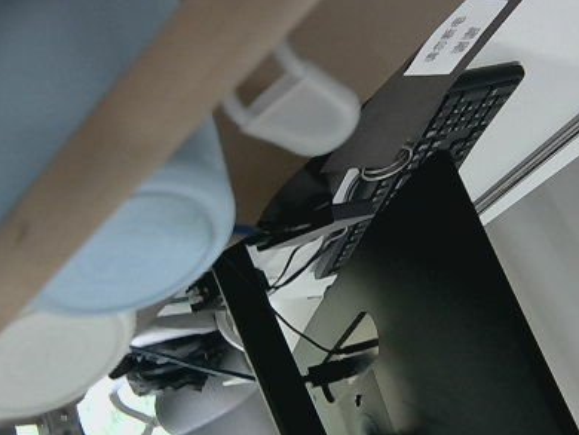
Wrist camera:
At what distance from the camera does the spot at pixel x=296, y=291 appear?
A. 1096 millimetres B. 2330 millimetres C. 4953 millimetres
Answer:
A
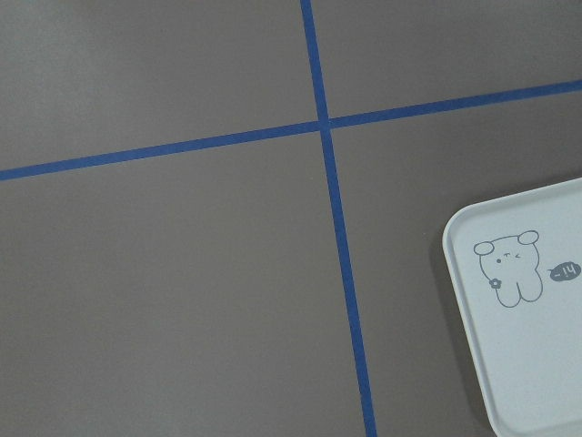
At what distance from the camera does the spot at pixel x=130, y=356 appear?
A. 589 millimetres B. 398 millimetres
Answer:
B
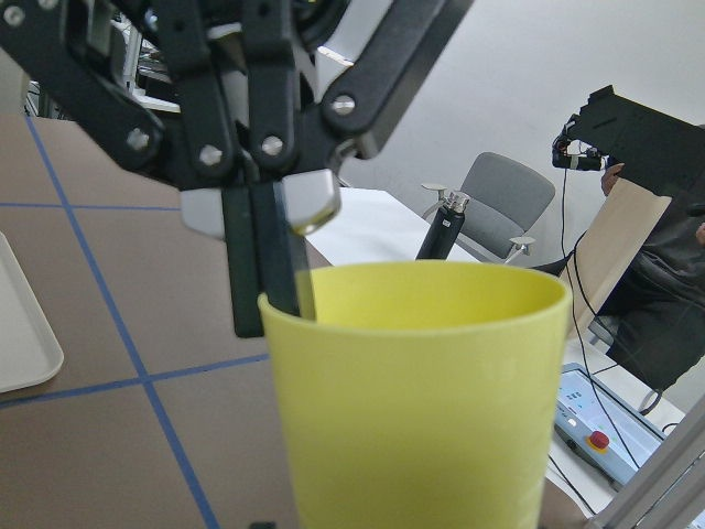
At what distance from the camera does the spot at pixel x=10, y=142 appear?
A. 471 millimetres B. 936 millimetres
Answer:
B
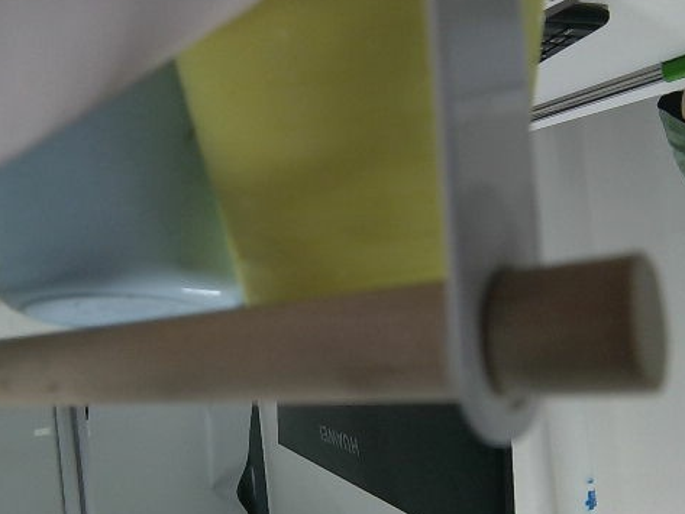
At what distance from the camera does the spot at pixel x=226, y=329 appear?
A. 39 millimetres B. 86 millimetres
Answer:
B
